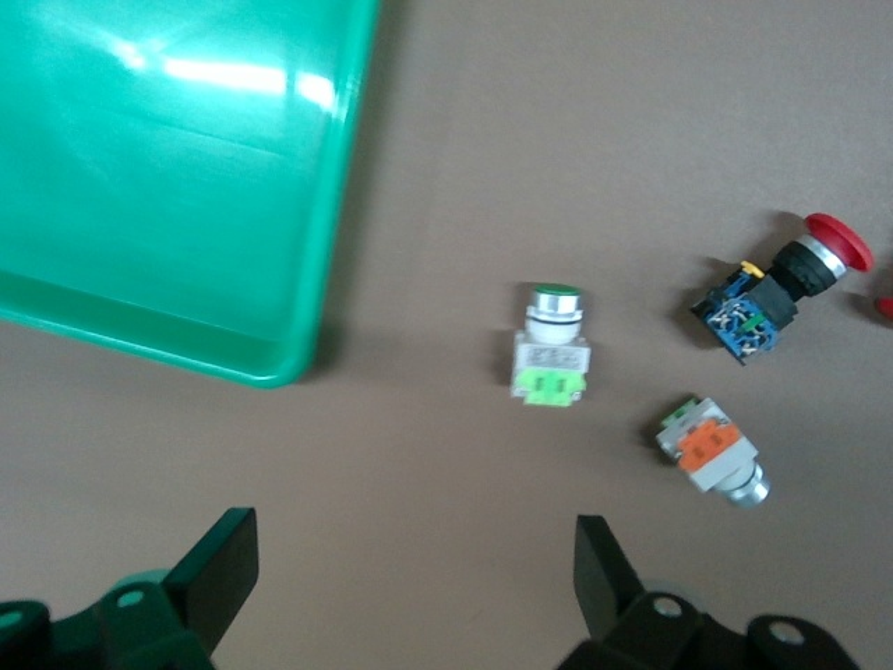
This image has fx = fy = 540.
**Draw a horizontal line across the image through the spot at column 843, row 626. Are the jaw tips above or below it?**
The jaw tips appear above the spot at column 843, row 626 in the image.

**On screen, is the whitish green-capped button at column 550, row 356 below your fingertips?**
No.

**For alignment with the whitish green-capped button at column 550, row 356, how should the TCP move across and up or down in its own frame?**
The sideways and vertical offset from the gripper's axis to the whitish green-capped button at column 550, row 356 is 2.5 in to the right and 1.7 in up.

